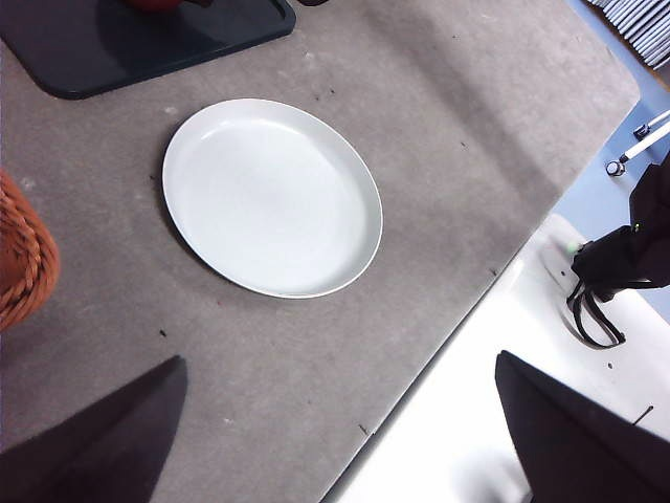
Prompt: If a hook dragged the wicker basket near (28, 252) horizontally until it lined up with the picture's centre, would it move left or right?
Response: right

Prompt: Suppose two grippers wait at opposite side edges of the image. Which one, left or right, has the longer reach to the wicker basket near (28, 252)?
Response: right

